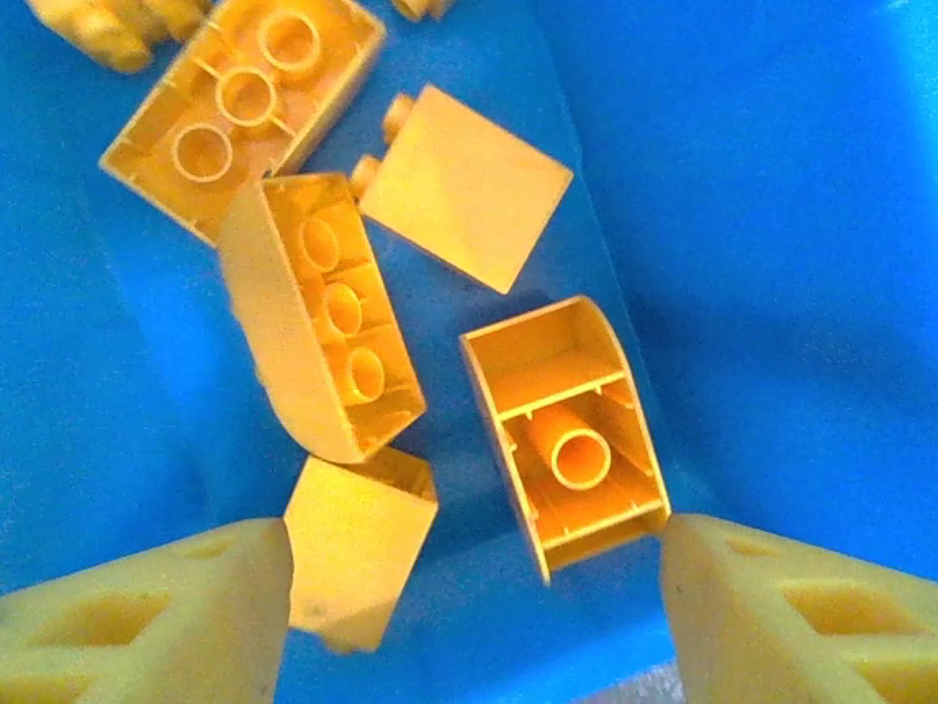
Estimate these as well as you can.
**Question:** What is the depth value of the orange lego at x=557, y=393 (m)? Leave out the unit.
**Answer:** 0.137

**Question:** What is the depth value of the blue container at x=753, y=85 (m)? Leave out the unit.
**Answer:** 0.099

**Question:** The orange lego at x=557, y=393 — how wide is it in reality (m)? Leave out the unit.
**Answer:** 0.032

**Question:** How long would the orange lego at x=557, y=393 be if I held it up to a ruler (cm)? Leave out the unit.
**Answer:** 5.7

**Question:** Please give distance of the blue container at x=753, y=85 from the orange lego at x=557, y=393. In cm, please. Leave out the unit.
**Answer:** 6.9

